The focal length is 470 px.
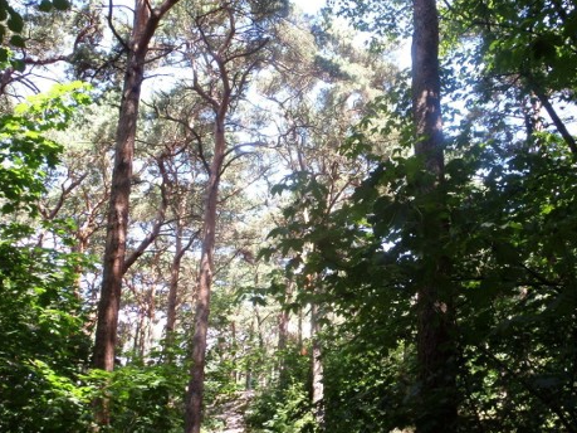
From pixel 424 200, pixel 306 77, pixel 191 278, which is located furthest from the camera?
pixel 191 278

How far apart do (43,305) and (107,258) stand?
1.50m

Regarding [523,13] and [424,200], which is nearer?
[424,200]

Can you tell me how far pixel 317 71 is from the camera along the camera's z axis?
627 inches

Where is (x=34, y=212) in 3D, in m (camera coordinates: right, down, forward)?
(-2.77, -0.06, 5.33)

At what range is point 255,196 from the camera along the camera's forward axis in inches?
1063

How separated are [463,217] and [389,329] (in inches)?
58.8

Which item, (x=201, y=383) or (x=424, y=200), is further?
(x=201, y=383)

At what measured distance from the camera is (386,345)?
12.3 feet

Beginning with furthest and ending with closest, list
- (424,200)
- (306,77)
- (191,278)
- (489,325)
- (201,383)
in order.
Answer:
(191,278), (306,77), (201,383), (489,325), (424,200)

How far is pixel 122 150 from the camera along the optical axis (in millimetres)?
7549

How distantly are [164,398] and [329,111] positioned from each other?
518 inches

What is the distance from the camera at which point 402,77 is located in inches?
283

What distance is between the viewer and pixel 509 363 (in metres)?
3.27

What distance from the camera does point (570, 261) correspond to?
2.28 m

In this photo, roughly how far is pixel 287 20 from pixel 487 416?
13232mm

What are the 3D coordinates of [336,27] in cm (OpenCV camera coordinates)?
(180, -711, 1728)

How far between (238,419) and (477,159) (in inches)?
1004

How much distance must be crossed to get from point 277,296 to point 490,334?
153cm

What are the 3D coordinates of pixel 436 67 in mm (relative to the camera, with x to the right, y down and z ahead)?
(1480, -1486, 4549)

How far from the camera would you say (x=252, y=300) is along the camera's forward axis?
11.5 feet

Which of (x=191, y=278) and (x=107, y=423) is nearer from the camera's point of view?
(x=107, y=423)

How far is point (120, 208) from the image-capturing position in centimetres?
723
